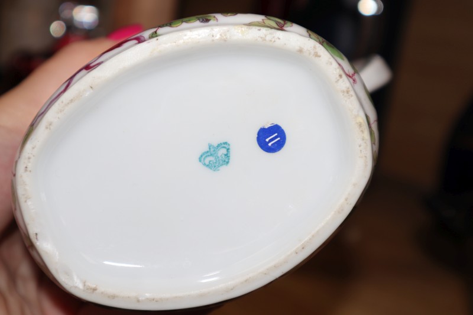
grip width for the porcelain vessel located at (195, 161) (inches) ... 4.5
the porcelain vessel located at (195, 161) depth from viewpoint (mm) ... 232
